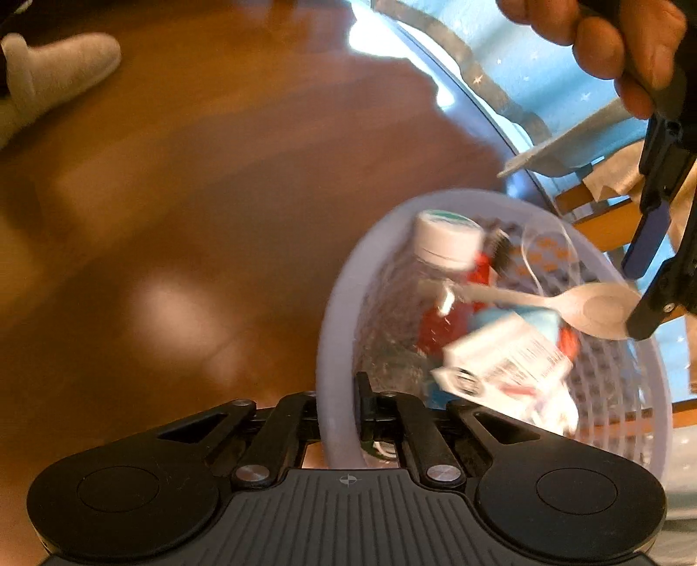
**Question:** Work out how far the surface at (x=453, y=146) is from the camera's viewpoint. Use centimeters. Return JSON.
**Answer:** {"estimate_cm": 50.7}

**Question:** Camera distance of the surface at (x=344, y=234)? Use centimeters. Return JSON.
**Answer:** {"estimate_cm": 36.6}

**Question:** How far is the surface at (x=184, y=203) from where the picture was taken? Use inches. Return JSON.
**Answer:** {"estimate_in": 11.7}

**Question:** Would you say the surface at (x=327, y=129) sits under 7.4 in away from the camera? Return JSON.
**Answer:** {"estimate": false}

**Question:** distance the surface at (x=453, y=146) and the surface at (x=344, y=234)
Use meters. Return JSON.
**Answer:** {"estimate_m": 0.317}

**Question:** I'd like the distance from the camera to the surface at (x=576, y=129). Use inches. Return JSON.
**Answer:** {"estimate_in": 11.1}

